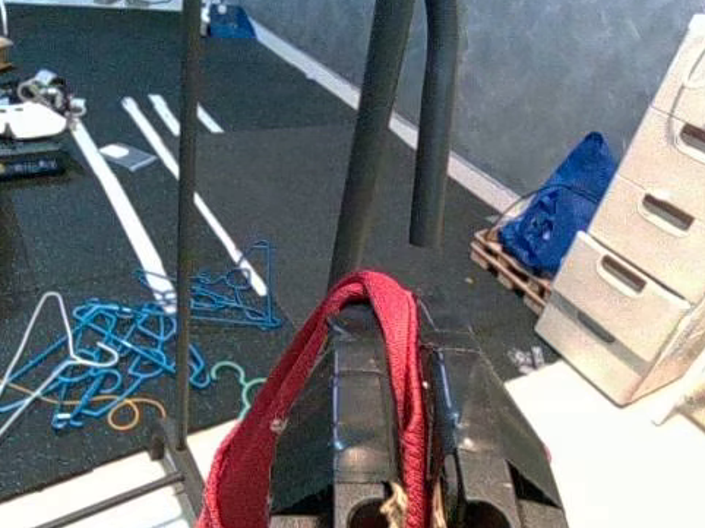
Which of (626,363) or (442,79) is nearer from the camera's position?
(442,79)

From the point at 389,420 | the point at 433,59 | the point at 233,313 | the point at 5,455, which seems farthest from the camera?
the point at 233,313

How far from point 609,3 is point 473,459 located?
174.1 centimetres

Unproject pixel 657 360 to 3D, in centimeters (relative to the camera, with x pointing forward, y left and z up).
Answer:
(127.3, -64.5, -20.3)

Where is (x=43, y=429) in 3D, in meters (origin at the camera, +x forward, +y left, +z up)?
(0.942, 0.503, -0.268)

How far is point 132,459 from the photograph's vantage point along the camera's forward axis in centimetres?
95.1

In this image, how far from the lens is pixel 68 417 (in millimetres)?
969

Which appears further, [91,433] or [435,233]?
[91,433]

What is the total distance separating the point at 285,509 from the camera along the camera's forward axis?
0.06m

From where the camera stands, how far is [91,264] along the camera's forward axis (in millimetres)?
1273

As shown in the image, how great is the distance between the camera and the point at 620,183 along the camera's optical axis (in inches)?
51.36

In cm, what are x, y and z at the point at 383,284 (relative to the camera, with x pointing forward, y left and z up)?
(9.9, -0.5, -0.3)

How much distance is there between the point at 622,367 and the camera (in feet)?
4.34

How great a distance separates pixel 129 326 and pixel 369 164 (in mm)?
975

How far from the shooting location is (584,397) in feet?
4.38

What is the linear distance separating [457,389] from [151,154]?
1.78 m

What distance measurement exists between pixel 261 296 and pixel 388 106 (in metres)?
1.06

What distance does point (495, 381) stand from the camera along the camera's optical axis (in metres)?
0.08

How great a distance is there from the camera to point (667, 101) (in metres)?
1.20

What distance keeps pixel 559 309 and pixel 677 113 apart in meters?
0.49

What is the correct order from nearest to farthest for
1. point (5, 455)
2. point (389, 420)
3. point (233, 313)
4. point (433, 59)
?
point (389, 420)
point (433, 59)
point (5, 455)
point (233, 313)

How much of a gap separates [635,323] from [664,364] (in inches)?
4.81
